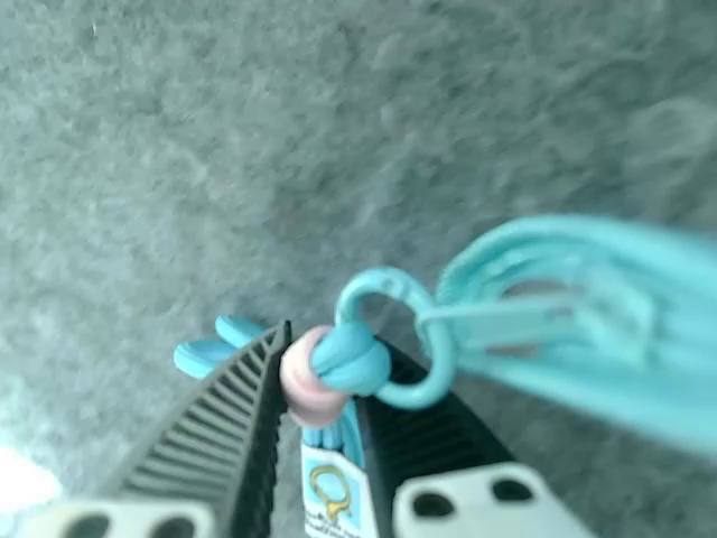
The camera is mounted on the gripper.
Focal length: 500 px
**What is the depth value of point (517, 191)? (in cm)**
14.7 centimeters

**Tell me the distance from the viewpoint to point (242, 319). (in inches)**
5.9 inches

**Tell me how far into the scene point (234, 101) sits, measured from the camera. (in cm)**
15.0 centimeters

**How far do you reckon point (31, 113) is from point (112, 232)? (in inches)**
1.7 inches

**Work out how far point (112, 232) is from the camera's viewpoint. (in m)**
0.154 meters

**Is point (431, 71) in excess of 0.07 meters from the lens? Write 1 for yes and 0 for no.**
1

